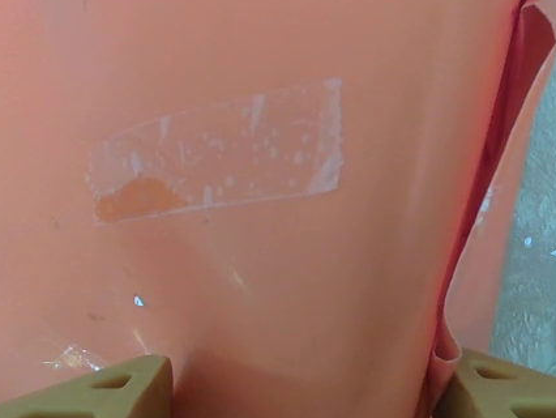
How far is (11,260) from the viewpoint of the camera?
126 millimetres

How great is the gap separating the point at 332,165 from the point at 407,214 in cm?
1.4

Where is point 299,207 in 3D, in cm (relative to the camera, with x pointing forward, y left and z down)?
(7.9, -0.3, 0.0)

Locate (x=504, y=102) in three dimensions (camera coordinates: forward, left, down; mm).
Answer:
(75, -34, -16)

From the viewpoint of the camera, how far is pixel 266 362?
8.0 cm

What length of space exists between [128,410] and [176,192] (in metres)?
0.037

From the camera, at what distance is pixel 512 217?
131 millimetres

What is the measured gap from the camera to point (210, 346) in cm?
8.7

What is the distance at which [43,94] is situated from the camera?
0.123 metres

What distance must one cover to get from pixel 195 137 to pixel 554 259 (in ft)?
0.309

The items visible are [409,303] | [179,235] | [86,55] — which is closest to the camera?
[409,303]

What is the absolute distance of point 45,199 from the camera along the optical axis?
0.120 meters

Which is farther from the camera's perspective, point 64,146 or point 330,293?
point 64,146

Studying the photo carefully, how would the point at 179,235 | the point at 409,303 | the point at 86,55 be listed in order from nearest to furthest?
1. the point at 409,303
2. the point at 179,235
3. the point at 86,55

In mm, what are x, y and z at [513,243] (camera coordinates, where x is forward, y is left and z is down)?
(131, -62, 9)

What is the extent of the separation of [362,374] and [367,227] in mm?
21

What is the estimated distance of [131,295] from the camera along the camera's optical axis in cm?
10.1

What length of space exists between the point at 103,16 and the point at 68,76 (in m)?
0.017

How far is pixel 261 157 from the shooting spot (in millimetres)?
84

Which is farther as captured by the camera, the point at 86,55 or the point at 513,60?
the point at 86,55

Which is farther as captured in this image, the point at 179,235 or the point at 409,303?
the point at 179,235

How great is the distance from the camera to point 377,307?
0.238 ft
